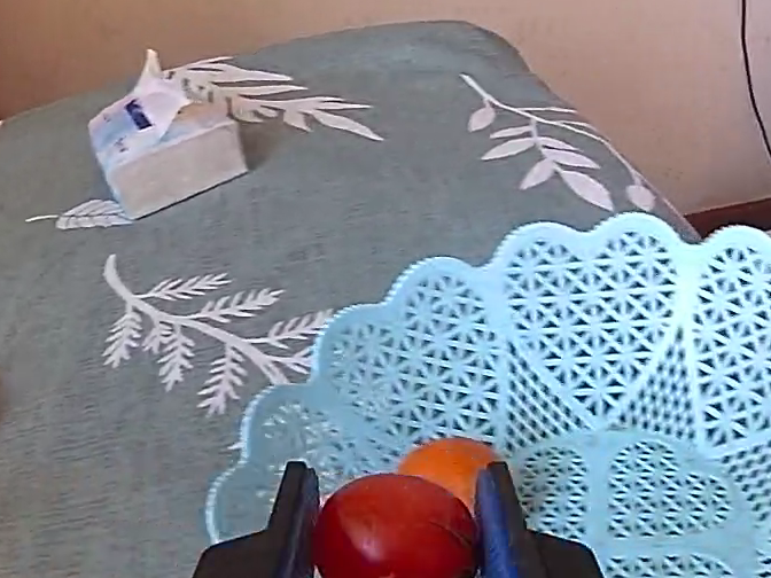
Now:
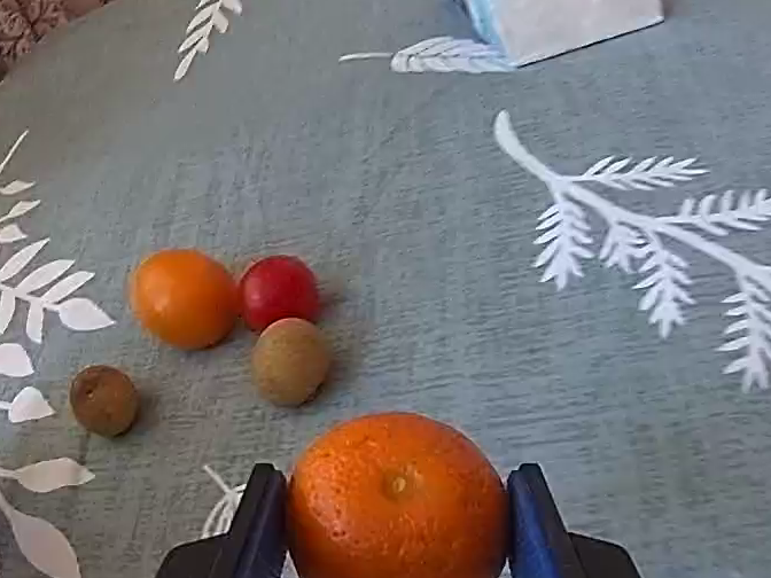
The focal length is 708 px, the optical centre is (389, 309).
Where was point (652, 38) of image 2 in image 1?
[233, 187]
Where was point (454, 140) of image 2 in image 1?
[79, 277]
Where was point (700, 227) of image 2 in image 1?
[212, 319]
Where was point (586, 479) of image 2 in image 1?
[103, 477]
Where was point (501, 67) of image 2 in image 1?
[124, 220]
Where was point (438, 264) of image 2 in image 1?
[50, 360]
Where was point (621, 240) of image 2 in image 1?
[158, 333]
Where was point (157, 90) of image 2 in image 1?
out of view
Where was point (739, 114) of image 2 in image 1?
[272, 236]
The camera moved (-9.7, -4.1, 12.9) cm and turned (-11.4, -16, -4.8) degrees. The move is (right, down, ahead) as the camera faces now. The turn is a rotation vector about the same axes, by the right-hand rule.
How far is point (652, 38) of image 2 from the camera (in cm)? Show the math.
In image 1: (233, 187)
Lens distortion: too large to triangulate
Depth: about 31.9 cm
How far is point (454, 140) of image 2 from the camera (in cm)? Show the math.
In image 1: (79, 277)
Lens distortion: too large to triangulate
Depth: about 30.6 cm
